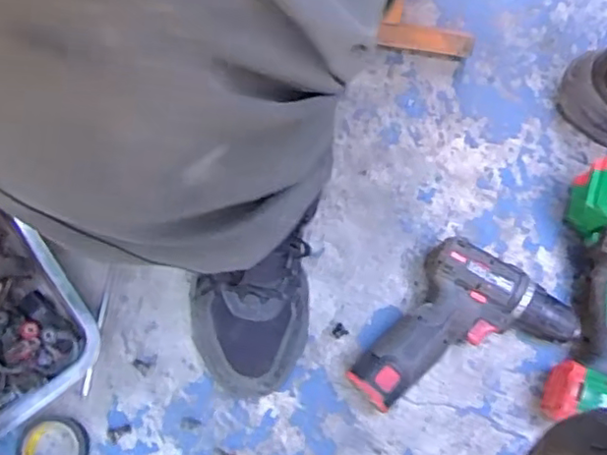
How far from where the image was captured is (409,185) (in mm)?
696

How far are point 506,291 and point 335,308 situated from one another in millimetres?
166

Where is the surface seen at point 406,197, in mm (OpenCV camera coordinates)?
(113, -33, 692)

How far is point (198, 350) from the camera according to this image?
0.624 m

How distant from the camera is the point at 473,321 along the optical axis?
618 millimetres

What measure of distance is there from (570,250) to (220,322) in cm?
37.4

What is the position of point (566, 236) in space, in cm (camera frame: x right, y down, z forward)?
(27.7, 0.9, 67.6)

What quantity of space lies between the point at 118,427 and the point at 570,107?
58.8cm

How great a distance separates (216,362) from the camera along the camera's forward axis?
0.589 m

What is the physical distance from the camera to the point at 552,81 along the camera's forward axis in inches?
29.19

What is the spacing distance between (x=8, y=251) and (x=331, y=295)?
1.116ft

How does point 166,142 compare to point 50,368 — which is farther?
point 50,368

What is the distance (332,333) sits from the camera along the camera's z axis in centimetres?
63.8

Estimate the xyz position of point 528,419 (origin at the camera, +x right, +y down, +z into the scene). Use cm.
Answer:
(21.7, 18.5, 61.6)

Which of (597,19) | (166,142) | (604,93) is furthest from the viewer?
(597,19)

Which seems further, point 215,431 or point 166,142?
point 215,431

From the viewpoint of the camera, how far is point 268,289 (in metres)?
0.572

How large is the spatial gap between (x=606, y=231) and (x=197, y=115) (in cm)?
48.2

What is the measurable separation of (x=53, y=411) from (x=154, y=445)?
0.102 m

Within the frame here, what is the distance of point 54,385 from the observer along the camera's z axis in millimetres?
563

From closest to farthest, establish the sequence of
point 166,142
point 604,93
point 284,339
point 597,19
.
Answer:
point 166,142, point 284,339, point 604,93, point 597,19

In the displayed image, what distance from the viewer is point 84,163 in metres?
0.263

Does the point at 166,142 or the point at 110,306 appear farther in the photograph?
the point at 110,306
